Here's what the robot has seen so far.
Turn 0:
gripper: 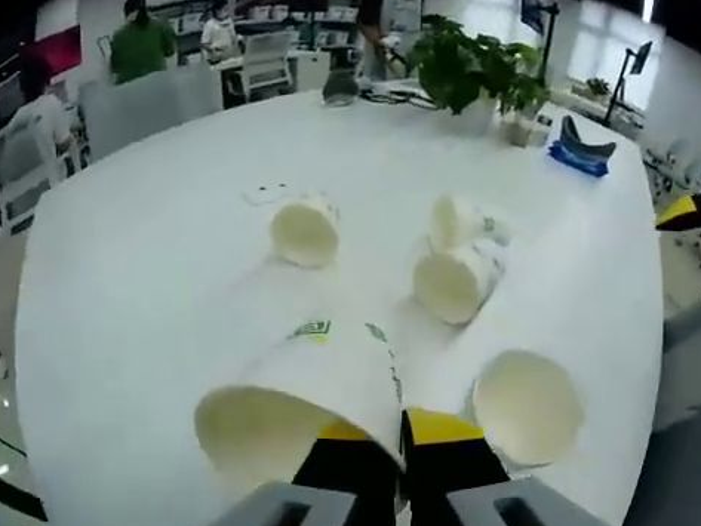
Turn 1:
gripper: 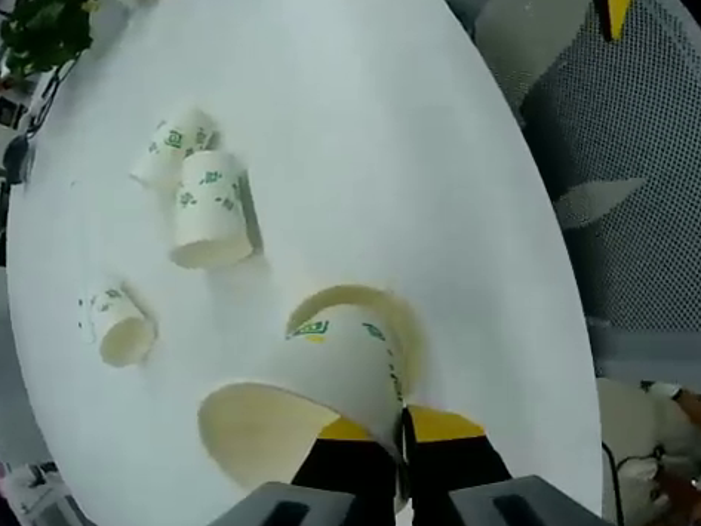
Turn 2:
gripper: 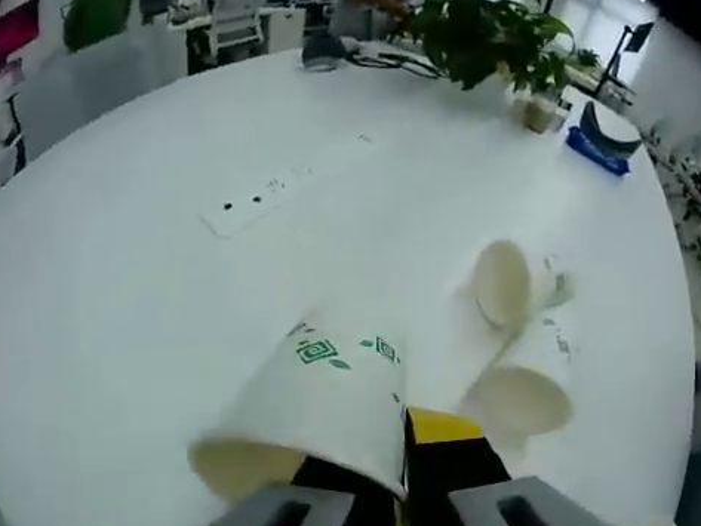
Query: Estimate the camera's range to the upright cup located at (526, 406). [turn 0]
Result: 141mm
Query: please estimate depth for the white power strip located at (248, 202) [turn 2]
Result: 340mm
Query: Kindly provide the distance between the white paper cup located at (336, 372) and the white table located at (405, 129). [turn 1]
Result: 220mm
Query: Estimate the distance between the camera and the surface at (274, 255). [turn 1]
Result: 267mm
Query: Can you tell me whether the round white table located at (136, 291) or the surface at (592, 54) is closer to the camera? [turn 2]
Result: the round white table located at (136, 291)
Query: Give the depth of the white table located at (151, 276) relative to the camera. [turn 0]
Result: 341mm
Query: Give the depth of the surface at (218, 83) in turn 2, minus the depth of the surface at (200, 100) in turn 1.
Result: 309mm
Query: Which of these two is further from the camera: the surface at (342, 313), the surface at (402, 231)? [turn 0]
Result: the surface at (402, 231)
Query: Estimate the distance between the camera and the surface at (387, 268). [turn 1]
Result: 246mm
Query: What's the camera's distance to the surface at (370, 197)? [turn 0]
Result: 466mm
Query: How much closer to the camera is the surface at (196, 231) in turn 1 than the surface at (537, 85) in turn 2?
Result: 311mm
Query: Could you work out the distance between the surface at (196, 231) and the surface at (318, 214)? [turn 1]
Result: 101mm
